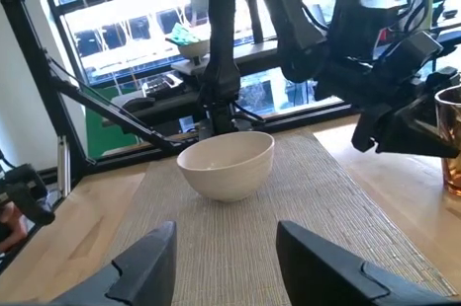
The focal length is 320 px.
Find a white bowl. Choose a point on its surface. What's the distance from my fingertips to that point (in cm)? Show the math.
Where the fingertips would meet: at (230, 233), depth: about 10.9 cm
White bowl: at (232, 173), depth: about 43.3 cm
Forward = object depth - fingertip depth = 43.3 - 10.9 = 32.4 cm
Right of the fingertips: about 3.4 cm
Down from the fingertips: about -2.6 cm
Straight-line distance = sqrt(forward^2 + right^2 + down^2) = sqrt(32.4^2 + 3.4^2 + (-2.6)^2) = 32.7 cm
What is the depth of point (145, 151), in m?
0.81
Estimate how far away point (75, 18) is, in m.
3.25
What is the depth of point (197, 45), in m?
1.02
